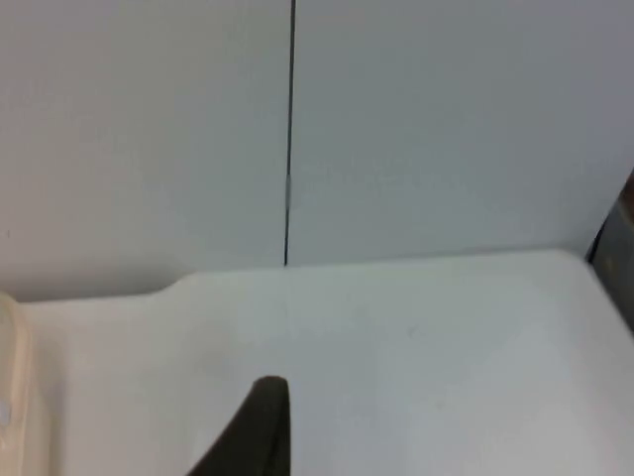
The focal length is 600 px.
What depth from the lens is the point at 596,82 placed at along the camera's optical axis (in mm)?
615

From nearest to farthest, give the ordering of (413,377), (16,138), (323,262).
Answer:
(16,138) → (413,377) → (323,262)

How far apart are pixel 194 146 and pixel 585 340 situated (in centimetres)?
47.7

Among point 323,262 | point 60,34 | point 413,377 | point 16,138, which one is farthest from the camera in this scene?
point 323,262

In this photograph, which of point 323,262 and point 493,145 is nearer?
point 493,145

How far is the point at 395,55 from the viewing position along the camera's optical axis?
1.821ft

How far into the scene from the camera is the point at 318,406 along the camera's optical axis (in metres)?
0.601

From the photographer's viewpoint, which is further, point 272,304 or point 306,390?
point 272,304

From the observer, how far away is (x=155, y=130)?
0.574 meters

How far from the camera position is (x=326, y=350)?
65.1 cm

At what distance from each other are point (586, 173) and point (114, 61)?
1.729 feet

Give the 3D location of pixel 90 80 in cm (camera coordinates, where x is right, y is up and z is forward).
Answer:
(-19.5, 15.1, 52.7)

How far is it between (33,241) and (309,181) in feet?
0.989

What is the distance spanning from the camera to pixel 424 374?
637 mm

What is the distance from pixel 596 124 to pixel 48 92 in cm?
55.0

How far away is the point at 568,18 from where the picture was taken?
0.556m

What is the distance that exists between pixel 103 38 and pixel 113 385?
1.070 ft

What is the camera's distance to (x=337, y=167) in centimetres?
64.1

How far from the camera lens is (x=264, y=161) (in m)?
0.619

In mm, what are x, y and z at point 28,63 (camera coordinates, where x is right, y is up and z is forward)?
(-240, 160, 509)

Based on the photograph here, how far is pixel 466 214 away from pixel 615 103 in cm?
19.4

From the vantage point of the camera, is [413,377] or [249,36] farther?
[413,377]

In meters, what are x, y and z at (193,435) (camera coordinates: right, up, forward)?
(-0.115, -0.170, 0.571)
